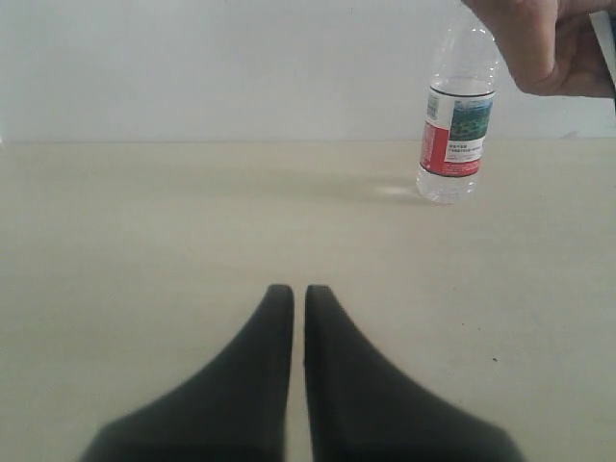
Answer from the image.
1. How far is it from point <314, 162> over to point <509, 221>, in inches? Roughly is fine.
I'd say 10 in.
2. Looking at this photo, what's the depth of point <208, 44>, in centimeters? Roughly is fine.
Estimated at 60 cm.
